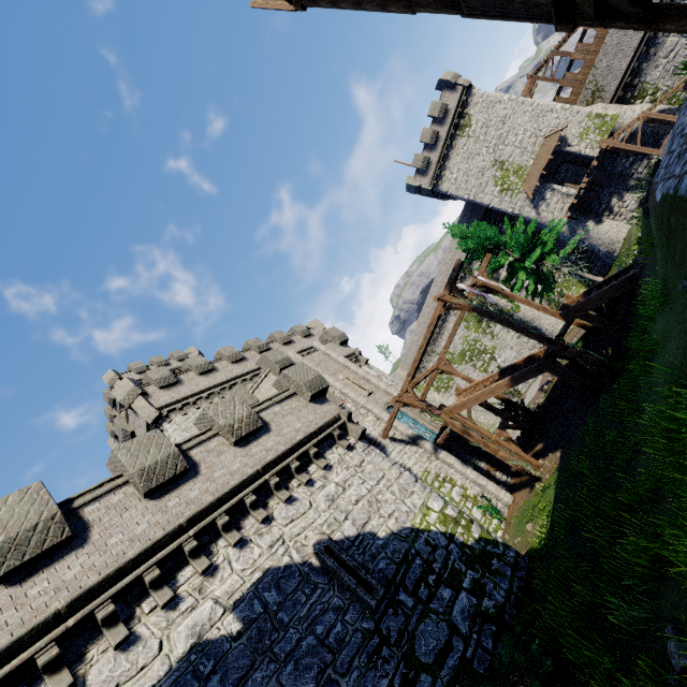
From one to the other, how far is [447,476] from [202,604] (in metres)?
14.9

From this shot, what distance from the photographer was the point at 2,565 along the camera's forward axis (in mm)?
7250

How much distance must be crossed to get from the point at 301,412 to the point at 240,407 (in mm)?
2571

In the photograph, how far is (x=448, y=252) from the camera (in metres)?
43.0

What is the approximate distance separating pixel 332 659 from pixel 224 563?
3.47 metres

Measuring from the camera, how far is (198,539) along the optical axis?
9.44 meters

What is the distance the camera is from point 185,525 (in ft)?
30.3

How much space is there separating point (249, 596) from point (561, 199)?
39.5m

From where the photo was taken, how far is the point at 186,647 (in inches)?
296

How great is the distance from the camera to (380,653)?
8.34 m

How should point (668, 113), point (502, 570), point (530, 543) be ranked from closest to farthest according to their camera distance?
point (502, 570)
point (530, 543)
point (668, 113)

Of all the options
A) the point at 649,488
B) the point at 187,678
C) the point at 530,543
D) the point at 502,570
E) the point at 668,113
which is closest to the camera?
the point at 649,488

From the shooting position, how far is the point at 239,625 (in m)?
8.09

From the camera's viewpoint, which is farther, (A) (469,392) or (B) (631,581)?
(A) (469,392)

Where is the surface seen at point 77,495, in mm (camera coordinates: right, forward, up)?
(-7106, 9188, -4063)

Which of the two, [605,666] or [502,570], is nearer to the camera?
[605,666]

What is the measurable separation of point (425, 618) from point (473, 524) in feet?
13.4

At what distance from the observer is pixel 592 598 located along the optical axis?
659 cm

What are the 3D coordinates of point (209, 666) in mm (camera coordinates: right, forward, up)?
(-2865, 7363, -6915)

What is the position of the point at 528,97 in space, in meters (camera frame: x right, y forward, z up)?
(18.97, 35.19, 25.24)

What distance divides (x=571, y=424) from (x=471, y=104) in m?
34.4

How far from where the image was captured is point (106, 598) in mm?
7551
